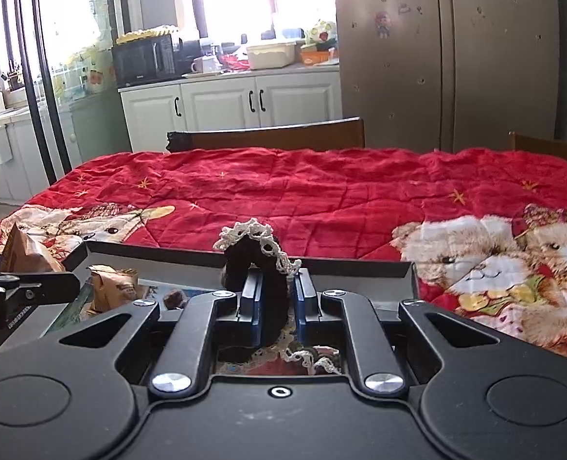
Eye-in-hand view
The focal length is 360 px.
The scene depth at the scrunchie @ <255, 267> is one hundred forty-four millimetres.
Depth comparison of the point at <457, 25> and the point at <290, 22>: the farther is the point at <290, 22>.
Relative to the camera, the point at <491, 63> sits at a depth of one thousand eighty-five millimetres.
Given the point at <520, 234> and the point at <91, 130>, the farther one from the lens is the point at <91, 130>.
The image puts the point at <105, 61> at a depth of one thousand nine hundred thirty millimetres.
